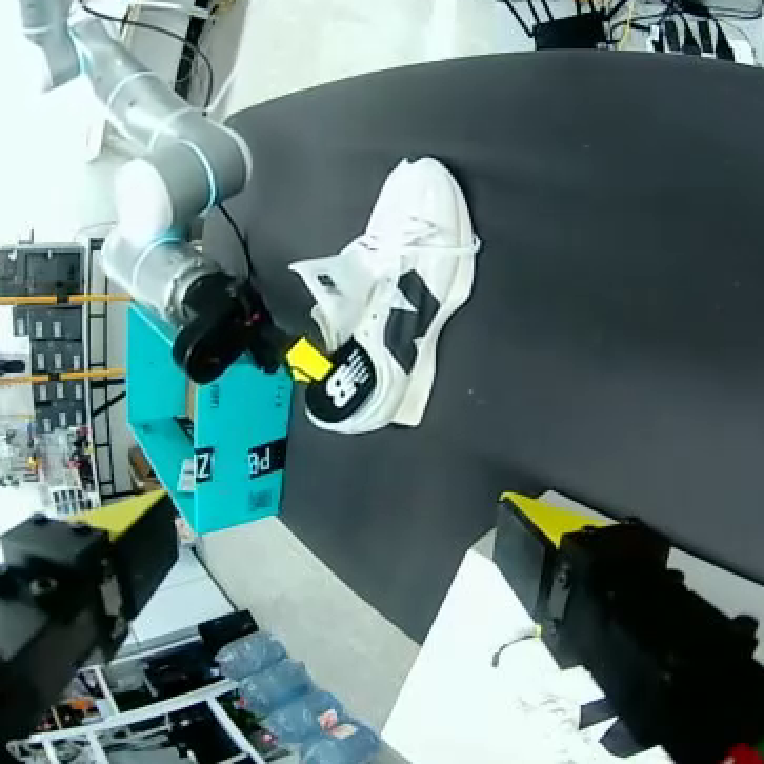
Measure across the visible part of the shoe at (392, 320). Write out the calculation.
Physical size ~ 24.8 cm
Edge pixels: (378, 195), (404, 425)
Size in pixels = sqrt((404 - 378)**2 + (425 - 195)**2) = 231 px
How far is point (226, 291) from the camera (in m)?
0.461
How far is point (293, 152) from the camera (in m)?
0.634
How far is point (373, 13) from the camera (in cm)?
149.8
